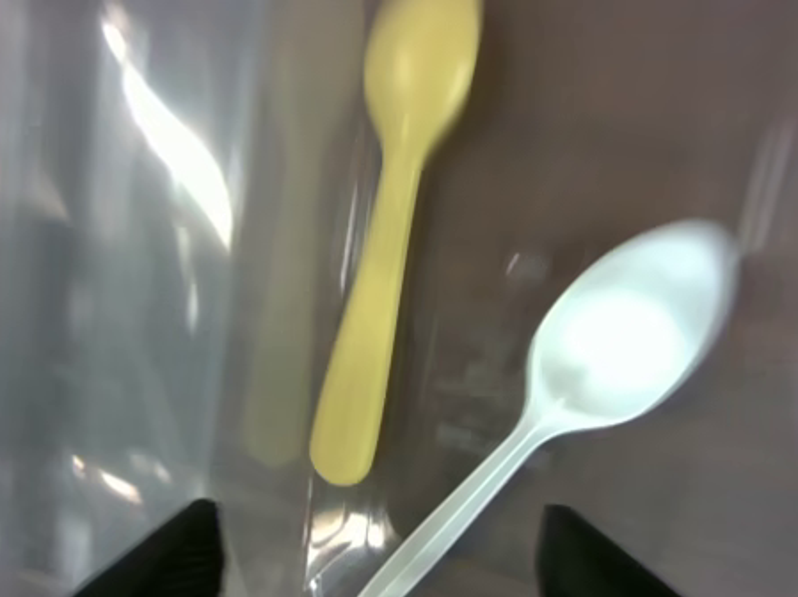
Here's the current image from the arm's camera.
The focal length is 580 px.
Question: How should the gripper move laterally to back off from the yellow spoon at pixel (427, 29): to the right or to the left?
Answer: Left

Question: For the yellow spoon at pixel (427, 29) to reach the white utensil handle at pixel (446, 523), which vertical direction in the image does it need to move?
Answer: Down

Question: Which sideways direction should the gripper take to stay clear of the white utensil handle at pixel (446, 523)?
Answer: Left

